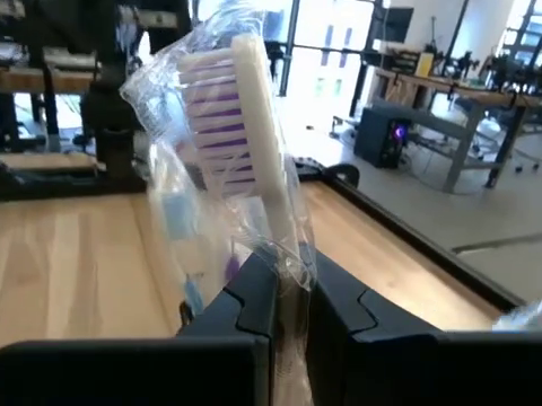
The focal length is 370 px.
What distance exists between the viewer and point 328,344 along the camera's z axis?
73mm

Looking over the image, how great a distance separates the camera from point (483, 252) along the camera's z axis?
221.3cm

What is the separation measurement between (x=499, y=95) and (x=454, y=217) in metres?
1.10

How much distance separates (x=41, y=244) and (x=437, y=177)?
323.9 centimetres

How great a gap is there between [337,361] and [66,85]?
4.907 feet

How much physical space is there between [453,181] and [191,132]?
128.34 inches

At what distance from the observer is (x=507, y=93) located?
296.6 cm

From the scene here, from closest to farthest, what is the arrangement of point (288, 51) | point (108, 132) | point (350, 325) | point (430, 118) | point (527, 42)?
point (350, 325) < point (108, 132) < point (430, 118) < point (527, 42) < point (288, 51)

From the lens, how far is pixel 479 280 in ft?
1.48

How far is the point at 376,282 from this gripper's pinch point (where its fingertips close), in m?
0.36

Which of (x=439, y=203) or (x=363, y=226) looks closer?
(x=363, y=226)

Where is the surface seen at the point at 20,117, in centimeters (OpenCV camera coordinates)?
(-175.0, -59.6, 247.1)

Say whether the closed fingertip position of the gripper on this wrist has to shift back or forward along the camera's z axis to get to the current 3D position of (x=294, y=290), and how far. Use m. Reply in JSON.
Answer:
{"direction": "back", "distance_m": 0.024}

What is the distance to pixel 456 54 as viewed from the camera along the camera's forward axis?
12.150ft

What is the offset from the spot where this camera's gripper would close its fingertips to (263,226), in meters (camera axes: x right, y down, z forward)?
(-0.008, -0.012, -0.019)

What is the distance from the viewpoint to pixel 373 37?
3.83 meters

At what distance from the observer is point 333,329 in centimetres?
6.9

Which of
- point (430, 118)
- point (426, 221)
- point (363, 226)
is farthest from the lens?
point (430, 118)

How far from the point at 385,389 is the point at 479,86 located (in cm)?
375.4

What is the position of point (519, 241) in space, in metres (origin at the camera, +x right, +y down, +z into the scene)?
(1.585, 0.248, 2.398)

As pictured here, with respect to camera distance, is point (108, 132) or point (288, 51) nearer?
point (108, 132)

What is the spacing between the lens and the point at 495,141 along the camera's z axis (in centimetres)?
343.2

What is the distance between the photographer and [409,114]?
3264mm

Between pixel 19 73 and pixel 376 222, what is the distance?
1305mm

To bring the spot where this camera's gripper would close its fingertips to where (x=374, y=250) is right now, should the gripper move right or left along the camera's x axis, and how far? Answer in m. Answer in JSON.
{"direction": "right", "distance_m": 0.133}

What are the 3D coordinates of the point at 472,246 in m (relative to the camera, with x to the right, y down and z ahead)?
(1.212, 0.261, 2.260)

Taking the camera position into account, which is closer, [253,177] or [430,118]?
[253,177]
